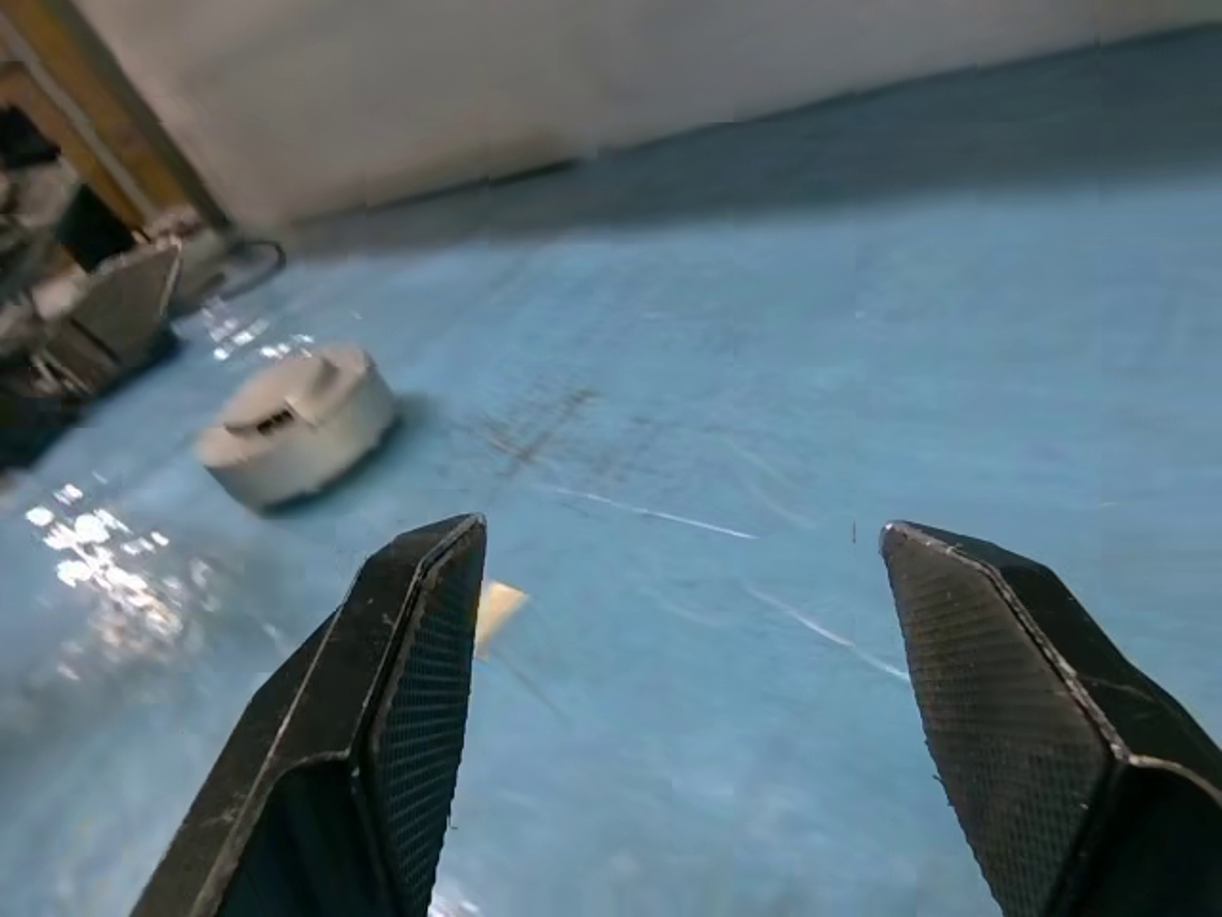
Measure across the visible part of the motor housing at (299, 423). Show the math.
Real size: about 8.4 cm
Opposite edges: (216, 476), (381, 372)
Size in pixels = sqrt((381 - 216)^2 + (476 - 372)^2) = 195 px
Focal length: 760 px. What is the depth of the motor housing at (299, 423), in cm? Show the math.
Depth = focal length * real size / size in pixels = 760 * 8.4 / 195 = 32.7 cm
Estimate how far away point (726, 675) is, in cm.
18.3
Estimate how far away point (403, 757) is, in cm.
6.8
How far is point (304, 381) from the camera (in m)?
0.34
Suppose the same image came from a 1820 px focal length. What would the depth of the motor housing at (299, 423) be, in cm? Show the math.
Depth = focal length * real size / size in pixels = 1820 * 8.4 / 195 = 78.4 cm
